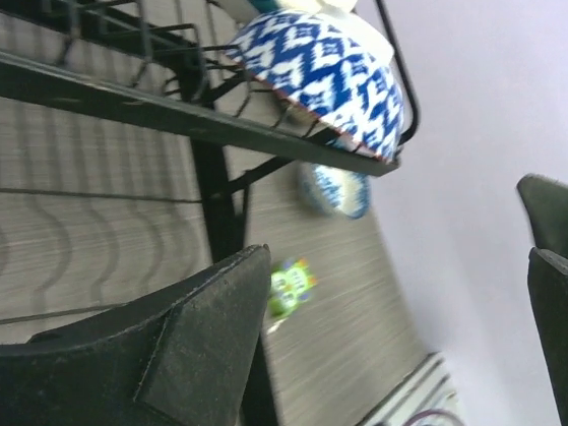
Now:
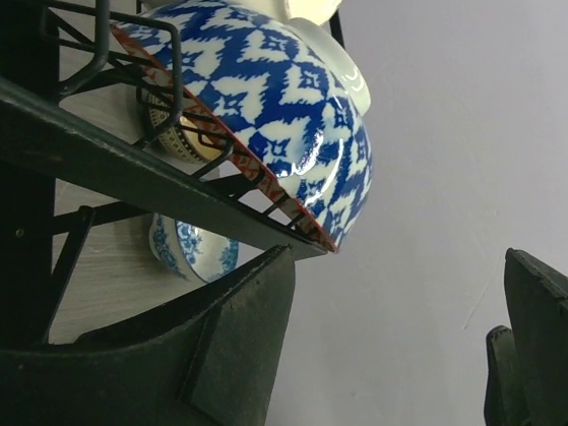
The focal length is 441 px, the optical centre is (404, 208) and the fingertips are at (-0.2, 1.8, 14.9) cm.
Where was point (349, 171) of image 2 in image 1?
[371, 102]
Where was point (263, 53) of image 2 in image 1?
[297, 41]
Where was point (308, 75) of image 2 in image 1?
[328, 46]
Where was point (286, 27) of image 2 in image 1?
[312, 17]
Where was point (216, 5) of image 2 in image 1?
[267, 18]
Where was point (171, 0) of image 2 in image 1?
[251, 15]
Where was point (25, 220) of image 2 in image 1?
[216, 186]
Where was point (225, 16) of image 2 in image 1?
[272, 24]
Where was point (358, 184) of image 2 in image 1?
[383, 109]
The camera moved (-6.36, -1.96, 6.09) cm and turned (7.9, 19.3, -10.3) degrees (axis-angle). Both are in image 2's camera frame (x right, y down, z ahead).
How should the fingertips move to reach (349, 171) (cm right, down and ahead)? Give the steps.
Same point in image 1: (371, 102)
Lens distortion: small
Corrected for the turn = (371, 102) rotated by (-7.9, -19.3, 10.3) degrees = (231, 141)
Parallax in x = 231 - 349 = -118 px
Pixels from centre = 231 - 404 = -173 px
Depth = (focal length * move right - pixels from centre * move ahead) / parallax = (441 * (-6.36) - (-173) * 6.09) / (-118) = (-2804.76 - (-1053.57)) / (-118) = -1751.19 / (-118) = 14.8 cm
Right of the camera = (x - centre x) * depth / focal length = (349 - 404) * 14.8 / 441 = -1.8 cm
Down from the camera = (y - centre y) * depth / focal length = (171 - 208) * 14.8 / 441 = -1.2 cm
Offset = (right, down, depth) - fingertips = (-1.8, -1.2, 14.8) - (-0.2, 1.8, 14.9) = (-1.6, -3.0, -0.1) cm
Between the fingers? no
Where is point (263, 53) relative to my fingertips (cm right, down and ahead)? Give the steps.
Same point in image 1: (297, 41)
Lens distortion: small
Corrected for the turn = (297, 41) rotated by (-7.9, -19.3, 10.3) degrees = (161, 58)
Parallax in x = 161 - 263 = -102 px
Pixels from centre = 161 - 404 = -243 px
Depth = (focal length * move right - pixels from centre * move ahead) / parallax = (441 * (-6.36) - (-243) * 6.09) / (-102) = (-2804.76 - (-1479.87)) / (-102) = -1324.89 / (-102) = 13.0 cm
Right of the camera = (x - centre x) * depth / focal length = (263 - 404) * 13.0 / 441 = -4.2 cm
Down from the camera = (y - centre y) * depth / focal length = (53 - 208) * 13.0 / 441 = -4.6 cm
Offset = (right, down, depth) - fingertips = (-4.2, -4.6, 13.0) - (-0.2, 1.8, 14.9) = (-4.0, -6.4, -1.9) cm
Between the fingers? no
